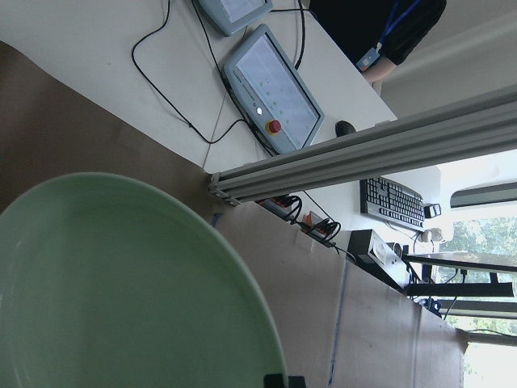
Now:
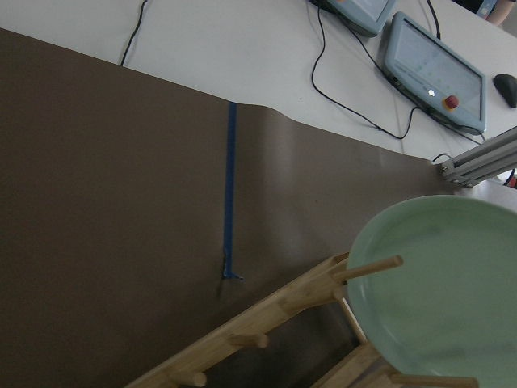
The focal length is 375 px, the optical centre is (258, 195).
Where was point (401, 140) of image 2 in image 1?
[209, 144]
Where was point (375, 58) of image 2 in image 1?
[219, 57]
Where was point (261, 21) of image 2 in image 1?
out of view
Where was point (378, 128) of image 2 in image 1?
[189, 125]
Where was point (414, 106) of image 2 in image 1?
[241, 118]
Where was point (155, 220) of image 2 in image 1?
out of view
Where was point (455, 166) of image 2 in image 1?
[221, 178]
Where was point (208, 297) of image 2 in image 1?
out of view
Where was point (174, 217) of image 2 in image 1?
out of view
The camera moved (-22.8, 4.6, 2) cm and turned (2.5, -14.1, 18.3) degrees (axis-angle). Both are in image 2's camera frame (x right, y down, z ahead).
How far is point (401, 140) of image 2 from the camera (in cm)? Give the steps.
In image 1: (209, 144)
Lens distortion: small
With the camera's turn undone = (209, 144) rotated by (-2.5, 14.1, -18.3) degrees = (289, 164)
Disparity in x = 289 − 401 = -112 px
Pixels from centre = 289 − 258 = 31 px
Depth = (focal length × move right − pixels from centre × move ahead) ÷ disparity = (375 × (-22.8) − 31 × 2) ÷ (-112) = (-8550 − 62) ÷ (-112) = -8612 ÷ (-112) = 76.9 cm
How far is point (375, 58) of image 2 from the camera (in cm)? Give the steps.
In image 1: (219, 57)
Lens distortion: small
With the camera's turn undone = (219, 57) rotated by (-2.5, 14.1, -18.3) degrees = (272, 80)
Disparity in x = 272 − 375 = -103 px
Pixels from centre = 272 − 258 = 14 px
Depth = (focal length × move right − pixels from centre × move ahead) ÷ disparity = (375 × (-22.8) − 14 × 2) ÷ (-103) = (-8550 − 28) ÷ (-103) = -8578 ÷ (-103) = 83.3 cm
